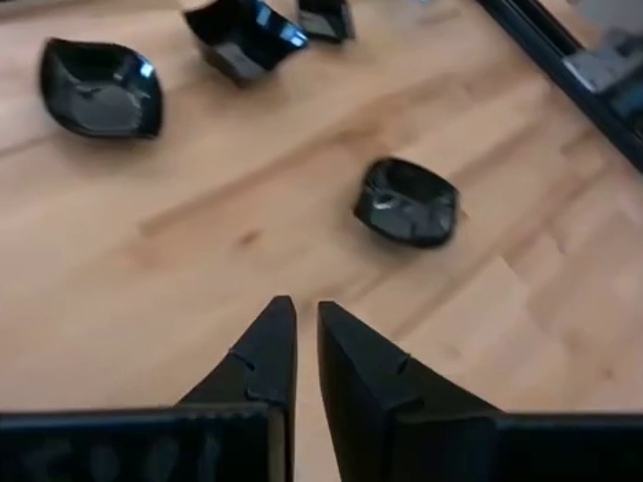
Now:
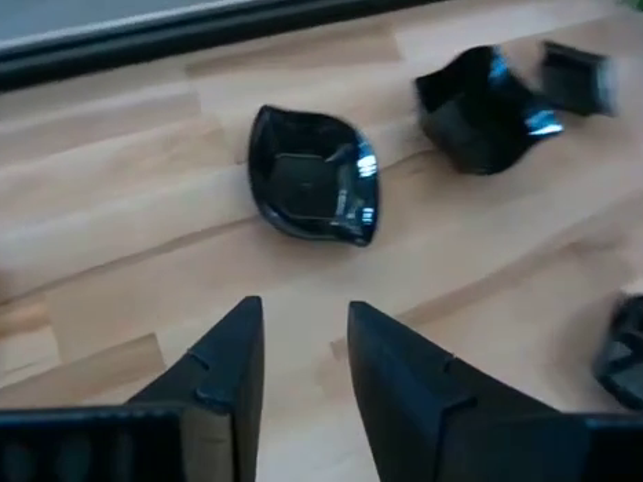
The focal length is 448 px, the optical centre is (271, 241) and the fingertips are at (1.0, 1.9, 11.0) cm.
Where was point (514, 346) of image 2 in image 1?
[301, 213]
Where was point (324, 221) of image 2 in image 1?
[118, 126]
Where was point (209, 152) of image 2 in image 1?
[8, 85]
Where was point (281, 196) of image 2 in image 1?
[77, 111]
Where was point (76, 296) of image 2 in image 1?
out of view
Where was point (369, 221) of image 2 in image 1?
[154, 114]
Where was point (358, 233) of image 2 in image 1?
[146, 128]
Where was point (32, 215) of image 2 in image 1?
out of view
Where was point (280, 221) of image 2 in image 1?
[76, 128]
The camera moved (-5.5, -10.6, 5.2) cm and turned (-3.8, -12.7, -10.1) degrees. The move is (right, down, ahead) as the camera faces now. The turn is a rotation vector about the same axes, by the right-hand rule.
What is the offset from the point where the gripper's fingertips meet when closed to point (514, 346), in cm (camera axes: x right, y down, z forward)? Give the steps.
Same point in image 1: (301, 213)
Lens distortion: small
With the camera's turn undone = (301, 213) rotated by (3.8, 12.7, 10.1) degrees = (411, 196)
Shift in y = 196 − 346 = -150 px
Pixels from centre = 196 − 241 = -45 px
Depth = (focal length × move down − pixels from centre × move ahead) / shift = (448 × (-10.6) − (-45) × 5.2) / (-150) = (-4748.8 − (-234)) / (-150) = -4514.8 / (-150) = 30.1 cm
Right of the camera ≈ 16.5 cm
Down from the camera ≈ 7.2 cm
From the fingertips = (right, down, depth) − fingertips = (16.5, 7.2, 30.1) − (1.0, 1.9, 11.0) = (15.5, 5.3, 19.1) cm
If I closed now, would that point be between the fingertips? no
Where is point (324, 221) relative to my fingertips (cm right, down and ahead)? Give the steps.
Same point in image 1: (118, 126)
Lens distortion: small
With the camera's turn undone = (118, 126) rotated by (3.8, 12.7, 10.1) degrees = (244, 84)
Shift in y = 84 − 221 = -137 px
Pixels from centre = 84 − 241 = -157 px
Depth = (focal length × move down − pixels from centre × move ahead) / shift = (448 × (-10.6) − (-157) × 5.2) / (-137) = (-4748.8 − (-816.4)) / (-137) = -3932.4 / (-137) = 28.7 cm
Right of the camera = (x − centre x) × depth / focal length = (324 − 271) × 28.7 / 448 = 3.4 cm
Down from the camera = (y − centre y) × depth / focal length = (221 − 241) × 28.7 / 448 = -1.3 cm
From the fingertips = (right, down, depth) − fingertips = (3.4, -1.3, 28.7) − (1.0, 1.9, 11.0) = (2.4, -3.2, 17.7) cm
If I closed now, would that point be between the fingertips? no
